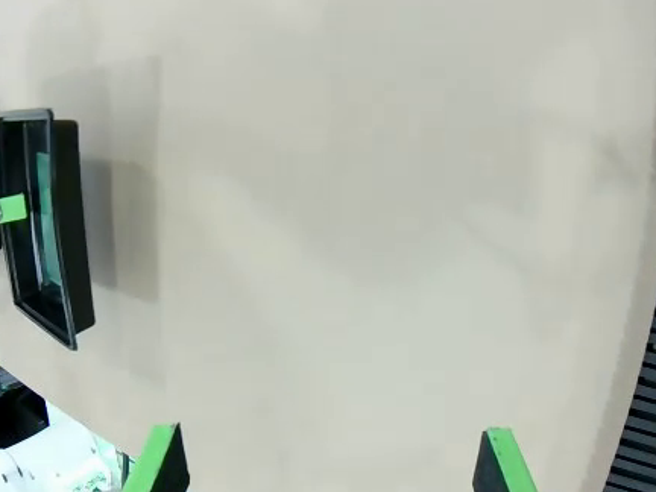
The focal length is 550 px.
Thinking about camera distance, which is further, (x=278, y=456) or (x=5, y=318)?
(x=5, y=318)

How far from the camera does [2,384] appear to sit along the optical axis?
167.5cm

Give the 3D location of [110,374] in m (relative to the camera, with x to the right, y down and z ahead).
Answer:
(-0.214, 0.123, 0.494)

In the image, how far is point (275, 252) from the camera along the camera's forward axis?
1.129ft

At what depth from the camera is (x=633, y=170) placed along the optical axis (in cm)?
21.7

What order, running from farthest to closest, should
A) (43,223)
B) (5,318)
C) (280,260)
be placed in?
(5,318) > (43,223) > (280,260)

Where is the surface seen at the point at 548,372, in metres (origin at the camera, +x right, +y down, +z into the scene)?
(0.112, 0.063, 0.254)

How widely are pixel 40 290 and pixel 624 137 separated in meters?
0.493

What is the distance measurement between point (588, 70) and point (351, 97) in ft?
0.422

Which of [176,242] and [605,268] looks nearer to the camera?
[605,268]

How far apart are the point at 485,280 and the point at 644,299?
0.081 metres

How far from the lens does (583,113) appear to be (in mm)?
226

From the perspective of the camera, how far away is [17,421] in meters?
2.164

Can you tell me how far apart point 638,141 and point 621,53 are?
41 mm

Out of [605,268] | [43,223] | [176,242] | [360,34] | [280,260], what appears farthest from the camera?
[43,223]

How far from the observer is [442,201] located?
274 mm

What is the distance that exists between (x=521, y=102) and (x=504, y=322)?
110mm

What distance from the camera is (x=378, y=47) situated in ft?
0.918

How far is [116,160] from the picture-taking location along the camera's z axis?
16.90 inches

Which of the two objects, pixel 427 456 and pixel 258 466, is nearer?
pixel 427 456

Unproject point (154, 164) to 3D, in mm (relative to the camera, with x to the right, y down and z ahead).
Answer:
(-133, -64, 401)

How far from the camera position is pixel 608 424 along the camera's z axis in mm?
238
